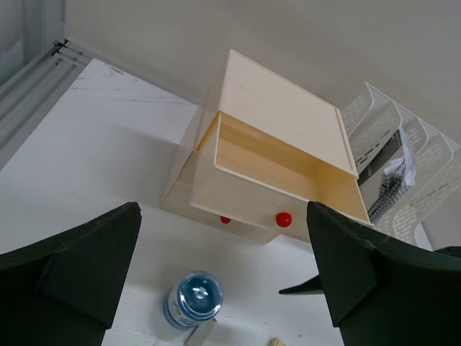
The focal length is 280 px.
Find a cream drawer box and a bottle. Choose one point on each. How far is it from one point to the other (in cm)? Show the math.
Cream drawer box: pixel (264, 151), depth: about 39.3 cm
Bottle: pixel (192, 303), depth: about 36.2 cm
Gap across the image: about 22.1 cm
Depth gap = 39.3 - 36.2 = 3.1 cm
Distance = sqrt(gap across the image^2 + depth gap^2) = sqrt(22.1^2 + 3.1^2) = 22.3 cm
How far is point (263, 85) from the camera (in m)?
0.428
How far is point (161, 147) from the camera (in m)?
0.582
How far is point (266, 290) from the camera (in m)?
0.507
